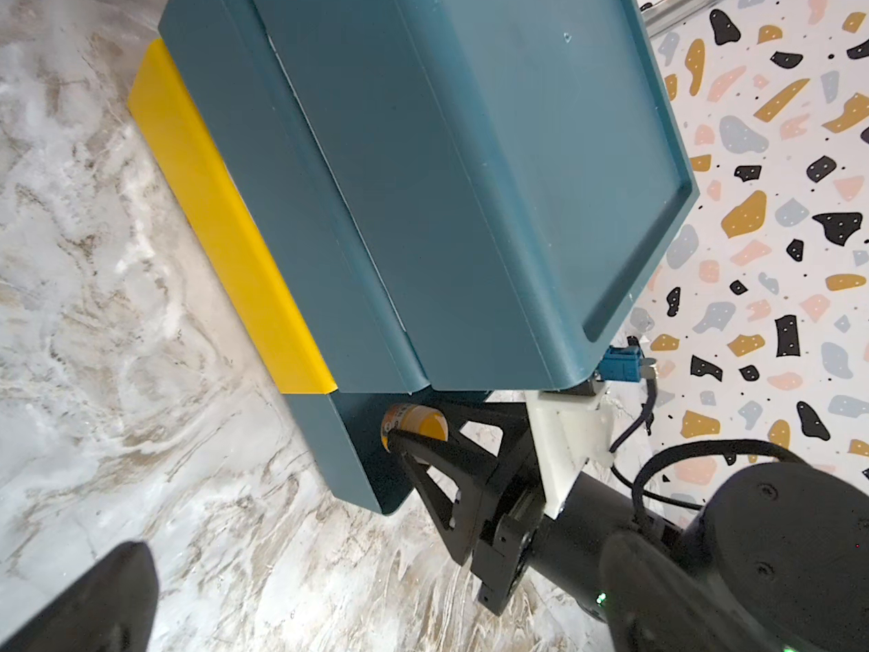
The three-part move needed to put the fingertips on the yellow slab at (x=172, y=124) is 113 millimeters left, 54 millimeters up and 206 millimeters forward.
